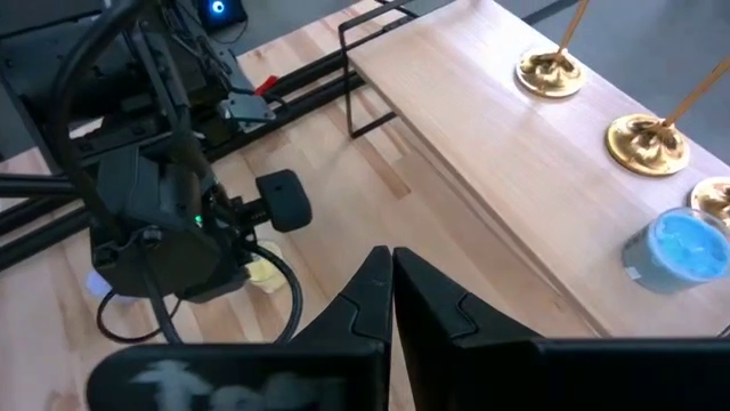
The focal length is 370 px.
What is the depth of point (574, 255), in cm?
28.8
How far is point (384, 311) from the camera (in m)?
0.07
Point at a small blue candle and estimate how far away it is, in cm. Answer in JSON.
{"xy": [678, 250], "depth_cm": 25.1}
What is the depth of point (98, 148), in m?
0.21
